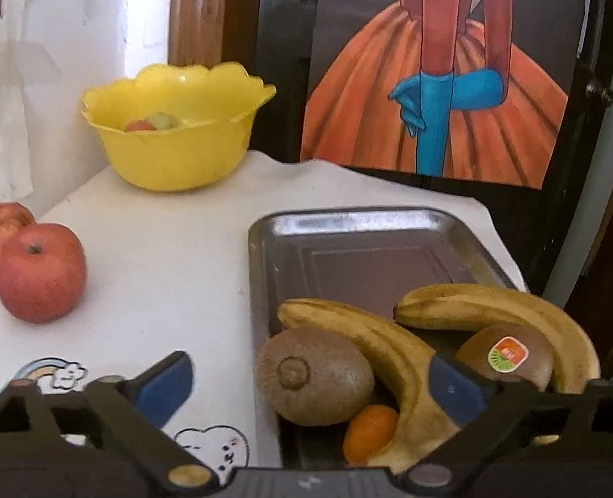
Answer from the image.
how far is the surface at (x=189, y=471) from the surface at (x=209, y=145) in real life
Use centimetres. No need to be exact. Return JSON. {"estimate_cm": 36}
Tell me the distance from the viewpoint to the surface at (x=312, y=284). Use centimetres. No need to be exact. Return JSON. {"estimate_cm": 32}
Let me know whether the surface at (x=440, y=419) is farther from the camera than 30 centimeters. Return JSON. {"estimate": false}
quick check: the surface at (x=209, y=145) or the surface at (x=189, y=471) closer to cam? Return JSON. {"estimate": "surface at (x=189, y=471)"}
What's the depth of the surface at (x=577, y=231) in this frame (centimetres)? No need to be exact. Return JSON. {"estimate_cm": 92}
